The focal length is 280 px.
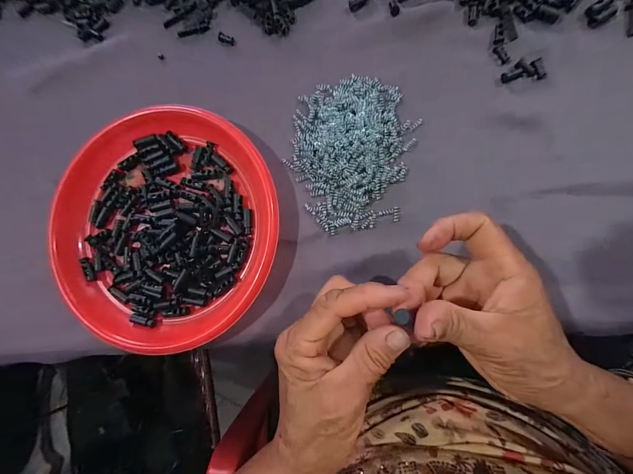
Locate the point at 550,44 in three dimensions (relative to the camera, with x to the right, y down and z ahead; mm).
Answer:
(204, -168, 246)

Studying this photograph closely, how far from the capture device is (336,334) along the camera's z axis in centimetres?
20.6

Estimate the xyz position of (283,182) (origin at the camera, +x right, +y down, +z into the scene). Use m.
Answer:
(-0.032, -0.053, 0.276)

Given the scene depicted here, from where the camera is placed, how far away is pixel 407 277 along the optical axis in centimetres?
18.9

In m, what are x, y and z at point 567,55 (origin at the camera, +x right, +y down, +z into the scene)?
(0.219, -0.159, 0.247)

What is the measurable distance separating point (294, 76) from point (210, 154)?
115 mm

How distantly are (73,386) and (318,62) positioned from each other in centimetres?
58.3

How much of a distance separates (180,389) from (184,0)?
20.95 inches

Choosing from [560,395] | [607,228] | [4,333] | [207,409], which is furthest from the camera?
[4,333]

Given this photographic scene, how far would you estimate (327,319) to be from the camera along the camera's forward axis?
0.550 feet

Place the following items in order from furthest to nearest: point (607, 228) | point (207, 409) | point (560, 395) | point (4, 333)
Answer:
point (4, 333), point (207, 409), point (607, 228), point (560, 395)

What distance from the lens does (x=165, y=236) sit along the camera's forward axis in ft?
0.882

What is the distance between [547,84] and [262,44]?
269mm

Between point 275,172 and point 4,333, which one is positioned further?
point 4,333

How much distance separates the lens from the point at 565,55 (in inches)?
9.73

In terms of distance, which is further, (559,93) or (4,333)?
(4,333)

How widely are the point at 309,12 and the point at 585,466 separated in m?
0.483

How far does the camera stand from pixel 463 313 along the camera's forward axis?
0.541ft

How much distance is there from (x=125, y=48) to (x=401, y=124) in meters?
0.310

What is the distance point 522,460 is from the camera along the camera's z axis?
0.215 meters

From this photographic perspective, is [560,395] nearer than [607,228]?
Yes

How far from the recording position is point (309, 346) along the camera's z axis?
171mm

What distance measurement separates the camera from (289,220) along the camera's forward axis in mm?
275
